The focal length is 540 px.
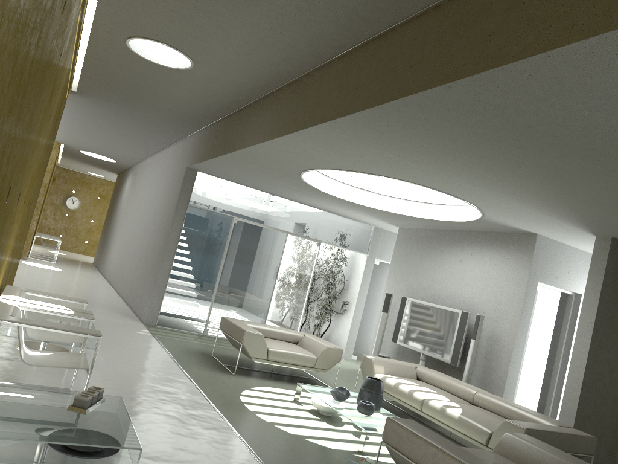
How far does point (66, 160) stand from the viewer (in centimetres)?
1891

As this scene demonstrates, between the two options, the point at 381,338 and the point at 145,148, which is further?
the point at 145,148

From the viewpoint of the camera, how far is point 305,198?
30.4 ft

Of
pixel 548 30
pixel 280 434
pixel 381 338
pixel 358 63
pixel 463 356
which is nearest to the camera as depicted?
pixel 548 30

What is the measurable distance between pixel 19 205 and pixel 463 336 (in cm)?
588

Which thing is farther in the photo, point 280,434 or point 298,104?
point 298,104

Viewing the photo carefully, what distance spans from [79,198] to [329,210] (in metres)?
15.7

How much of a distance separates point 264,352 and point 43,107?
4281 millimetres

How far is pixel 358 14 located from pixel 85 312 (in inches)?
127

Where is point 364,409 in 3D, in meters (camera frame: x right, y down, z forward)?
(0.56, 1.78, 5.37)

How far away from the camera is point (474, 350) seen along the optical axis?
7.17 metres

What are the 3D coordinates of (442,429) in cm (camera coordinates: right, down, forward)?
(163, 241, 655)

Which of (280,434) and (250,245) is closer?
(280,434)

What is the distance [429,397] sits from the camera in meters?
6.09

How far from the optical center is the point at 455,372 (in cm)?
781

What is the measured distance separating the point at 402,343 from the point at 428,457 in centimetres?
532

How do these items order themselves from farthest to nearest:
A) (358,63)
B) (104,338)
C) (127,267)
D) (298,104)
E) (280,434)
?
(127,267) → (104,338) → (298,104) → (280,434) → (358,63)

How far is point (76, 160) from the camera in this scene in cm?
1803

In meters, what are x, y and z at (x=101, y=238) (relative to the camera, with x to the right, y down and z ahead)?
(-7.20, 0.22, 18.58)

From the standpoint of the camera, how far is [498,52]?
9.20 ft

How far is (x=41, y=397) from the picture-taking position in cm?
328

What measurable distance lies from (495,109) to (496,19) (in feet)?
1.97

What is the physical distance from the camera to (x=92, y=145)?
13597 mm
